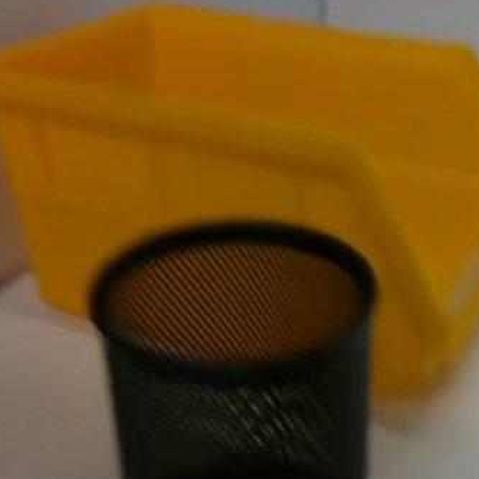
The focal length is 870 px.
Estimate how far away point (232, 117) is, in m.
0.324
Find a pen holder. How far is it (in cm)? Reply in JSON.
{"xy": [240, 414], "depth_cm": 22.4}
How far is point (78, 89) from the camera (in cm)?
34.6
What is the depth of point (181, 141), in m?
0.337
